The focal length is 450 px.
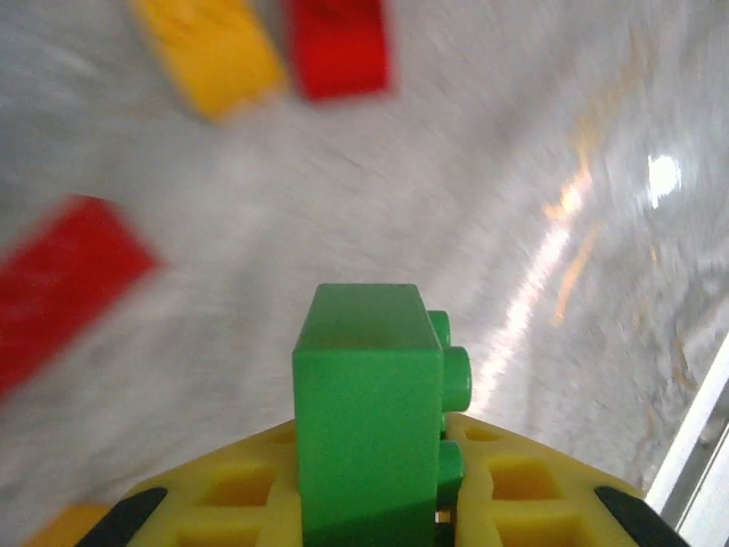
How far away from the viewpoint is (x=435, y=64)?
0.538ft

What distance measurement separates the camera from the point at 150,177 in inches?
6.39

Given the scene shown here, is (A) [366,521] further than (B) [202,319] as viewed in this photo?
No

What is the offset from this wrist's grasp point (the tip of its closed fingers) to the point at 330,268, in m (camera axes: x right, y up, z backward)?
(-0.016, 0.037, -0.073)

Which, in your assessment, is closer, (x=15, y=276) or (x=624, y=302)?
(x=15, y=276)

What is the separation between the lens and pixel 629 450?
0.567 ft

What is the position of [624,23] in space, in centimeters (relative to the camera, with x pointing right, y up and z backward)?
(9.5, 9.4, -16.5)

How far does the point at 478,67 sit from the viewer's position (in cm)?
16.5

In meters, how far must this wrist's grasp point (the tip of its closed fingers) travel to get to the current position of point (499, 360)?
0.090

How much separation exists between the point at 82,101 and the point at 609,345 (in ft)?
0.710

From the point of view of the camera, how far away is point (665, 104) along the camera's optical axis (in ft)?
0.549

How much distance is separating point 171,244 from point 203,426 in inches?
2.72

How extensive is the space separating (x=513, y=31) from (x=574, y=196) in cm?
6.5

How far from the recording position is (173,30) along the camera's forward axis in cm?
14.1

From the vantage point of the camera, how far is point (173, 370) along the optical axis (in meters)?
0.166

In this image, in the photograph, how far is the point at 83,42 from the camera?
0.160 metres

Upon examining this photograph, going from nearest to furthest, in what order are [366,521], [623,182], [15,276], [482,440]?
[366,521] < [482,440] < [15,276] < [623,182]

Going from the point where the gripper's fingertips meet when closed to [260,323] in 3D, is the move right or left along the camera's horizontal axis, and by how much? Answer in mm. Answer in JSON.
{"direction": "left", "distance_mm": 42}

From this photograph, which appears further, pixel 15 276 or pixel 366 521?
pixel 15 276

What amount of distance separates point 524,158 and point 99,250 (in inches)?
5.97

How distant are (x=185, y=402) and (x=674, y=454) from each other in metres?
0.190

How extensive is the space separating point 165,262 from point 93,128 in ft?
0.181

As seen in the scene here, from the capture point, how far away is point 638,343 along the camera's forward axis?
17.1 centimetres

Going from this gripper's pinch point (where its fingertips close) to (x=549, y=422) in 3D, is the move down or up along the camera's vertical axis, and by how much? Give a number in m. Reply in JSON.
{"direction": "down", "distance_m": 0.022}

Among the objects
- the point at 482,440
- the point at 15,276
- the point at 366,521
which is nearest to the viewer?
the point at 366,521

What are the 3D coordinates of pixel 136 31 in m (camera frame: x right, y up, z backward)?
(-0.085, 0.088, -0.160)

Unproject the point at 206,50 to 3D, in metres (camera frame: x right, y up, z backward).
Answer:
(-0.053, 0.072, -0.143)
